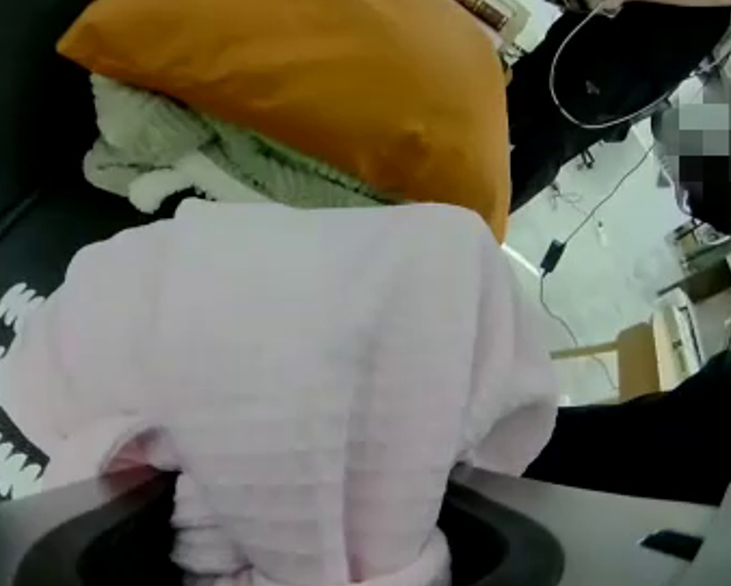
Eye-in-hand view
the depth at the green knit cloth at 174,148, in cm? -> Around 31.3 centimeters
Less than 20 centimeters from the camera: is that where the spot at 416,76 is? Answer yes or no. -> No
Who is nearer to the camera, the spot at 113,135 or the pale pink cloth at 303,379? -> The pale pink cloth at 303,379
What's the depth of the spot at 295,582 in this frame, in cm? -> Around 7.0 centimeters
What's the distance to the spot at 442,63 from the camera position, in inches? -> Around 12.5 inches
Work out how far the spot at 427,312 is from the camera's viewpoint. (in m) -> Around 0.090 meters
